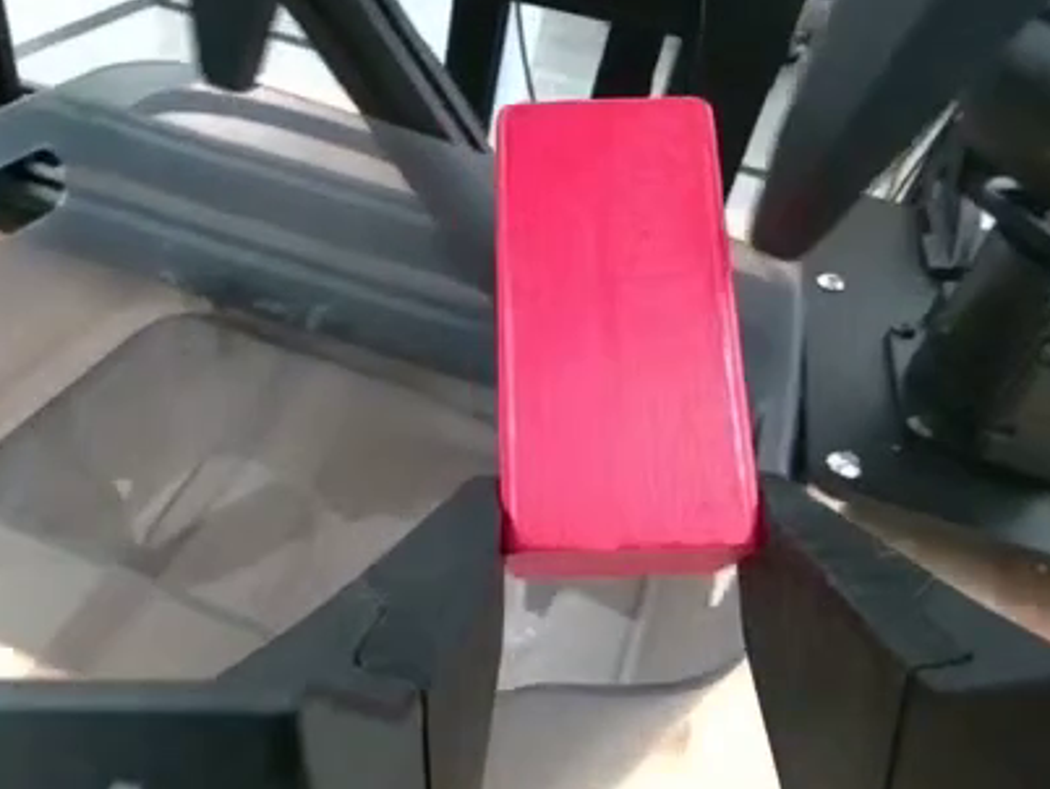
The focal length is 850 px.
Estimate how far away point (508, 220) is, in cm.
10.7
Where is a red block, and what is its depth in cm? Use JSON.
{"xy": [625, 333], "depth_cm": 10.1}
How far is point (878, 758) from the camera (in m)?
0.065
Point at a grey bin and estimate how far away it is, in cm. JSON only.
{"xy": [71, 393], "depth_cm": 24.3}
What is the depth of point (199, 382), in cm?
25.5
